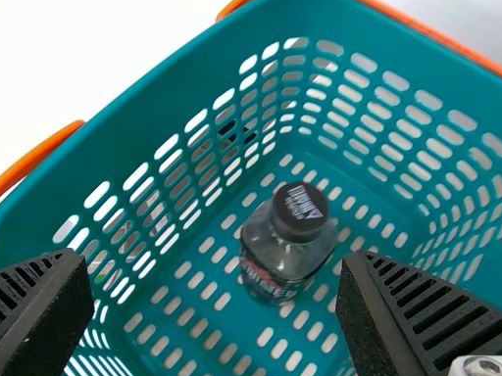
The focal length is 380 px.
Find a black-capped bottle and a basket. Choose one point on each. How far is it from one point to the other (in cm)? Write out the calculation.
Black-capped bottle: at (286, 248), depth ≈ 27.0 cm
Basket: at (151, 95), depth ≈ 25.2 cm
Difference in the image plane ≈ 13.7 cm
Depth difference = 27.0 - 25.2 = 1.8 cm
Total distance = √(difference in the image plane² + depth difference²) = √(13.7² + 1.8²) = 13.8 cm
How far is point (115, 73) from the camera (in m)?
0.484
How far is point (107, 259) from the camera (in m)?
0.314
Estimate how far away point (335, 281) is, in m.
0.408
